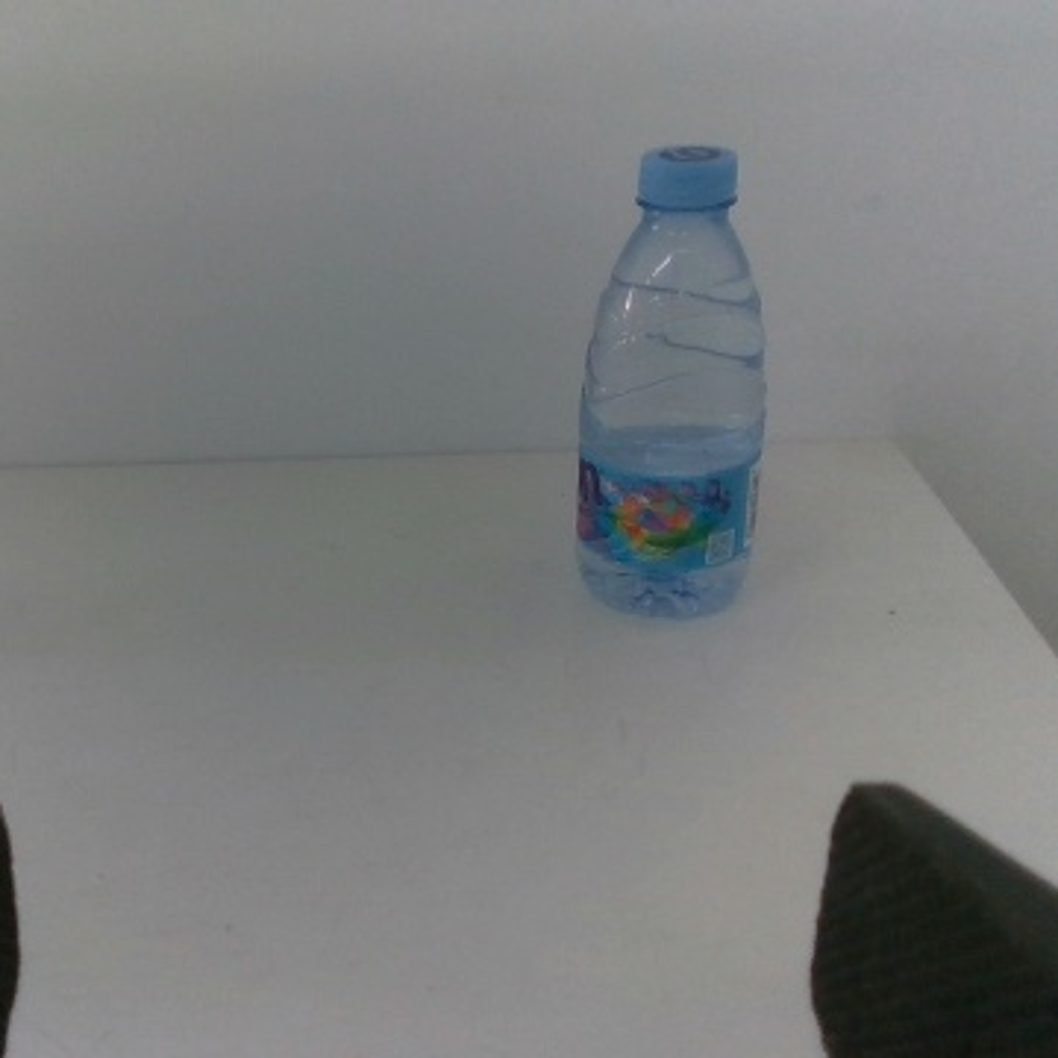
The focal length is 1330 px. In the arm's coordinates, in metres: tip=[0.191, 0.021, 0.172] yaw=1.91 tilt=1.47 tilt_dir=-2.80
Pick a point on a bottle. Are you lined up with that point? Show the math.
Bottle: at (677, 351)
Spot straight below the gripper: below the picture
Error right in the picture: about 0.101 m
Error up in the picture: about 0.339 m
Picture right, in the arm's axes = (cos(yaw), sin(yaw)) = (cos(1.91), sin(1.91)) = (-0.333, 0.943)
Picture up, in the arm's axes = (-sin(yaw), cos(yaw)) = (-0.943, -0.333)
Move = error right * picture right + error up * picture up = 0.101 * (-0.333, 0.943) + 0.339 * (-0.943, -0.333) = (-0.353, -0.018) m
New position = tip + move = (0.191, 0.021) + (-0.353, -0.018) = (-0.162, 0.003) m
Distance to move = sqrt((-0.353)^2 + (-0.018)^2) = 0.353 m
Lined up (within 0.02 m)? 0.353 >= 0.02, so no
